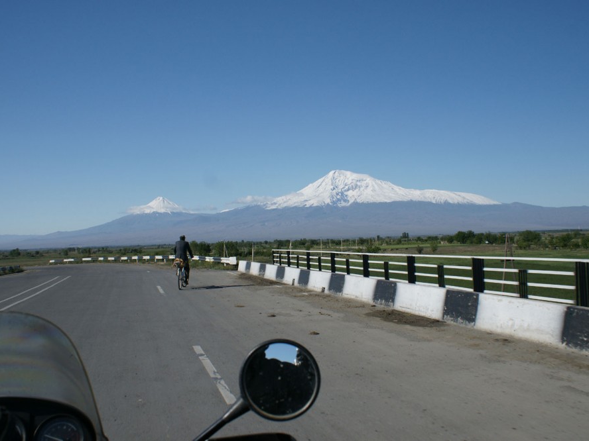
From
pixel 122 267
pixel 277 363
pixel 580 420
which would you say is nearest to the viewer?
pixel 277 363

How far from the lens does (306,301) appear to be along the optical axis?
15.6 metres

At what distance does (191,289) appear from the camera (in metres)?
20.3

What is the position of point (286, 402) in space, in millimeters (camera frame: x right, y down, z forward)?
(-33, 795, 2375)

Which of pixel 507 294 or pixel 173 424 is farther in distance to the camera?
pixel 507 294

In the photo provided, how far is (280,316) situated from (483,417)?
7431 millimetres

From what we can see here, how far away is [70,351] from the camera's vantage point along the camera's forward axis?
271cm

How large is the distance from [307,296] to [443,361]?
9364mm

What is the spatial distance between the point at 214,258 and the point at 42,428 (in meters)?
38.3

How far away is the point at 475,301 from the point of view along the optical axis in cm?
1053

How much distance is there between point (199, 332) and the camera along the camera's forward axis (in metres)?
10.4

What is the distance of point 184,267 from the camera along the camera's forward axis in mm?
20346

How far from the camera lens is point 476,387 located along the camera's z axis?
6.34 metres

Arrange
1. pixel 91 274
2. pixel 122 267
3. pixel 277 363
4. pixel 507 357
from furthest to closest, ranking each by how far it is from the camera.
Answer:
pixel 122 267
pixel 91 274
pixel 507 357
pixel 277 363

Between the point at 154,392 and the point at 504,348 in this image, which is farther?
the point at 504,348

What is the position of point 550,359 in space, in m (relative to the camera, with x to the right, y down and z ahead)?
(3.66, 1.99, 7.73)

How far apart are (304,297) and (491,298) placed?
7.47 m

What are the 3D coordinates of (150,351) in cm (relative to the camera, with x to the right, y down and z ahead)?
(-227, 207, 869)

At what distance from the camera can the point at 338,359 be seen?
7.86 metres

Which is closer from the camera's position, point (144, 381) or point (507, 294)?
point (144, 381)

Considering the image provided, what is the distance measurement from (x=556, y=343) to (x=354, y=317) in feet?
15.4

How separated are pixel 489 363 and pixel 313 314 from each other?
5.68m

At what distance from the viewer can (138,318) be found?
41.2ft
